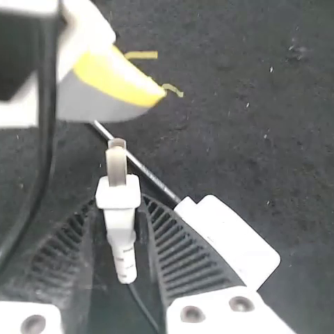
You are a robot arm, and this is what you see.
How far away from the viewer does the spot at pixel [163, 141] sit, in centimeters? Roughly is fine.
20
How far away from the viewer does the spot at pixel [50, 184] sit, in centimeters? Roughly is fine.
17
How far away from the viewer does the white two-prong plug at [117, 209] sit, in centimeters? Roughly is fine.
12
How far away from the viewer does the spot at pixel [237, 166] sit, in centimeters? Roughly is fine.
21
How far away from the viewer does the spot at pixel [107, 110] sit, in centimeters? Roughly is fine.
10
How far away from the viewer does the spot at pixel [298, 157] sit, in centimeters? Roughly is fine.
22
